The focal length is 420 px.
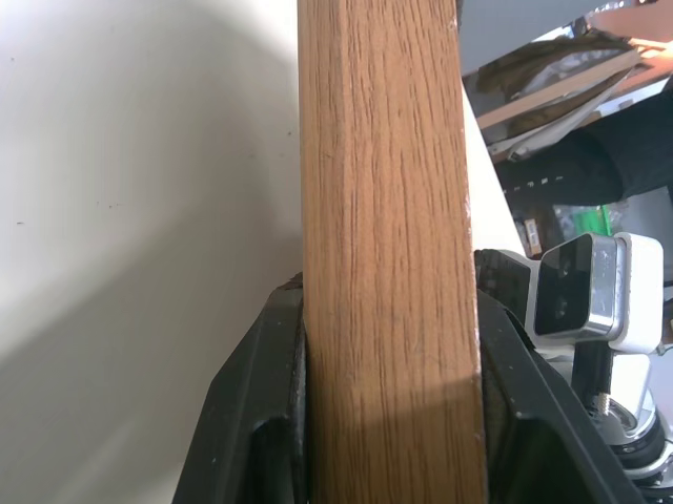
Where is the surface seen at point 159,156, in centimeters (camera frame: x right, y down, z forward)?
(-5.6, -3.1, 13.2)

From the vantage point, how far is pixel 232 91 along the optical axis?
0.551 ft

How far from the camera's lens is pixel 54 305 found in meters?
0.098

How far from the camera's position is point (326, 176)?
0.069 meters

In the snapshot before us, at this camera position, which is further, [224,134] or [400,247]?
[224,134]

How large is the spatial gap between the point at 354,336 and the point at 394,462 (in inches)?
0.75

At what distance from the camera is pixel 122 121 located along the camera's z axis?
12.6cm

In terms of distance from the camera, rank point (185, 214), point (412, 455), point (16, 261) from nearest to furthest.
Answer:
point (412, 455)
point (16, 261)
point (185, 214)

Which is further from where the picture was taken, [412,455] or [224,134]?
[224,134]

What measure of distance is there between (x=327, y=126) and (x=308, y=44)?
0.020 m

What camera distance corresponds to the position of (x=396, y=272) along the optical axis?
0.211 feet

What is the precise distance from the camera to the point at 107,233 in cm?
11.3

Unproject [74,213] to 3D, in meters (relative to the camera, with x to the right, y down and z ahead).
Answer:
(-0.068, -0.010, 0.107)

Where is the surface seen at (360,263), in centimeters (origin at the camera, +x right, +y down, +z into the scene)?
(0.4, 0.2, 6.4)

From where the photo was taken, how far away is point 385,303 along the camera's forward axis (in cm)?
6.3

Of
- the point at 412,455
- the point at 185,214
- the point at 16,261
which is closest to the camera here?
the point at 412,455

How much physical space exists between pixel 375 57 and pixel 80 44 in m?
0.101

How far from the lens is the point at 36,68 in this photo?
0.110 m

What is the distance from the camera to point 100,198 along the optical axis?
0.114 m

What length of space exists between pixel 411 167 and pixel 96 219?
0.292ft

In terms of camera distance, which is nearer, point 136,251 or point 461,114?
point 461,114

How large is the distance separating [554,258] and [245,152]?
0.133 m

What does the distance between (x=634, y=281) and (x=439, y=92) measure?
0.387 ft
